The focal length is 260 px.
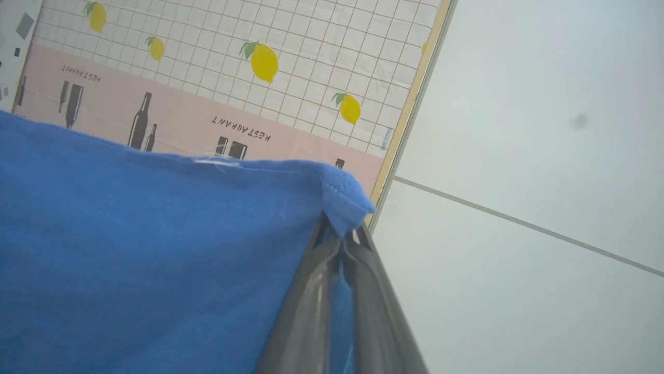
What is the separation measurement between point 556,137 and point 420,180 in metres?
0.39

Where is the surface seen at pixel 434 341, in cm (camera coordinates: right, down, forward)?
(32.2, 48.3, 79.4)

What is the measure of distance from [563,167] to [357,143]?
0.59 meters

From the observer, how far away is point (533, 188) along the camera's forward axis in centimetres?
71.8

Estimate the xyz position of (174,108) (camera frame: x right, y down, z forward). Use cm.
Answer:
(-45.3, -22.5, 73.0)

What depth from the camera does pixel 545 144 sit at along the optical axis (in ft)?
2.31

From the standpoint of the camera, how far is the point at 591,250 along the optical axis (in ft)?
2.33

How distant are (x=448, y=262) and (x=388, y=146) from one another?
419 millimetres

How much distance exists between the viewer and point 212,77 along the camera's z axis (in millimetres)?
715

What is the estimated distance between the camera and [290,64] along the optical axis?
0.68 metres

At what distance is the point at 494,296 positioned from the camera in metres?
0.77

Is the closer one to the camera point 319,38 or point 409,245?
point 319,38

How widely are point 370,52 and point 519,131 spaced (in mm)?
470

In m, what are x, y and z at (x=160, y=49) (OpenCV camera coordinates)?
(-0.499, -0.399, 0.727)

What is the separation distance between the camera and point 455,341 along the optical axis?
786 mm

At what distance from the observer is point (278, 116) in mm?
692

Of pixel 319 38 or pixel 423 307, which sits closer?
pixel 319 38

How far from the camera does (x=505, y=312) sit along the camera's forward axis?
0.76 meters

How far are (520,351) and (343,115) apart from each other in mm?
888

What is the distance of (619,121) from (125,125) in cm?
142.2
